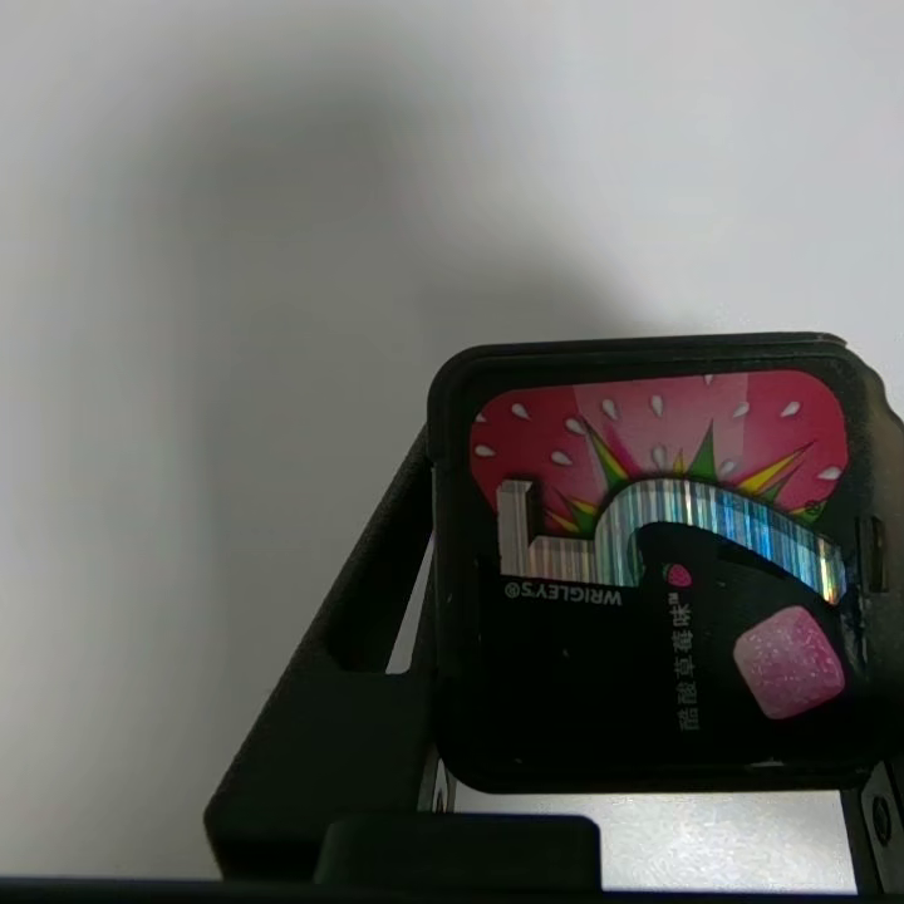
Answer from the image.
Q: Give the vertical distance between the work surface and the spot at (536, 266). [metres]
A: 0.000 metres
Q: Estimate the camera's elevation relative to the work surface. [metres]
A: 0.167 metres
